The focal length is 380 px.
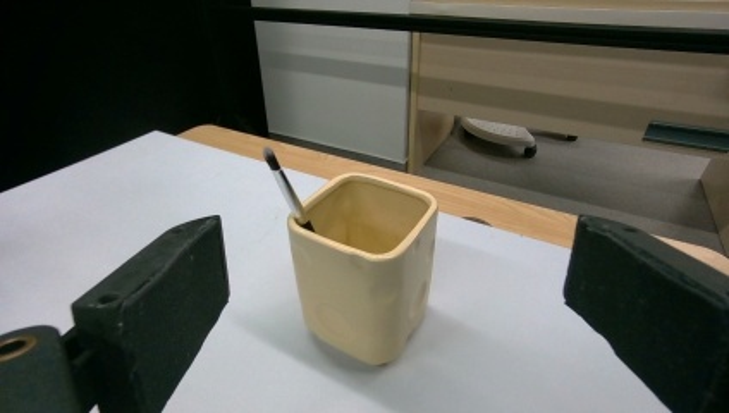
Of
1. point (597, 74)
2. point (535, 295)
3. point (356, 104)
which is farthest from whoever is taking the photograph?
point (356, 104)

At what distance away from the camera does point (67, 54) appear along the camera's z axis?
1165 millimetres

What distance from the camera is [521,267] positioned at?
350mm

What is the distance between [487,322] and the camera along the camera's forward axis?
30.0 cm

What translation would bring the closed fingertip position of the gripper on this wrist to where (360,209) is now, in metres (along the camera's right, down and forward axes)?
(-0.012, -0.004, 0.183)

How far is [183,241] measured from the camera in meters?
0.076

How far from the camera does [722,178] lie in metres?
1.409

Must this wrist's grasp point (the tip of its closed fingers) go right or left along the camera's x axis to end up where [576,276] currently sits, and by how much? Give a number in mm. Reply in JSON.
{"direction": "right", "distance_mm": 43}

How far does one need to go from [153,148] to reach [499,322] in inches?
21.88

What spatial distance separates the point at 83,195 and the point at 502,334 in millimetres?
517

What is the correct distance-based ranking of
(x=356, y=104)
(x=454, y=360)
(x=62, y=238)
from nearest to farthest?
(x=454, y=360), (x=62, y=238), (x=356, y=104)

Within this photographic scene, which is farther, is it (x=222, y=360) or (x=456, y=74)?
(x=456, y=74)

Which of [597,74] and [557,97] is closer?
[597,74]

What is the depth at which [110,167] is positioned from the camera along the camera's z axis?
538 mm

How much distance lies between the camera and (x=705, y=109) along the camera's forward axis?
41.77 inches

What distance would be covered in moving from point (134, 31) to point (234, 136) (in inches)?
38.80

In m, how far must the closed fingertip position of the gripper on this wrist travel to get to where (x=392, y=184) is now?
0.158

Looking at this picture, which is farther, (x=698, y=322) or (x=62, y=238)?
(x=62, y=238)

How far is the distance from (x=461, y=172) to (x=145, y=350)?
1753mm

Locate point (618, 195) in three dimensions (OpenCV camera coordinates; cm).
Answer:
(106.4, -4.5, 155.2)

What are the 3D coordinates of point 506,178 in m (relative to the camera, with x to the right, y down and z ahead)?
(0.644, -0.126, 1.686)

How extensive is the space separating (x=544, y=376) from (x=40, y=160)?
1493mm

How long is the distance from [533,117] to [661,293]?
1.420 m

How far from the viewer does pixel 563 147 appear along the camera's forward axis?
6.323 ft

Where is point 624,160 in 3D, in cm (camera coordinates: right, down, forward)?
(125.9, -21.8, 178.8)

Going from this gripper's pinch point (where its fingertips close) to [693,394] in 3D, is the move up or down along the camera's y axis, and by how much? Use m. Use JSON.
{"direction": "down", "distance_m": 0.025}

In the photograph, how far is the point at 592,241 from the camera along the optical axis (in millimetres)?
85
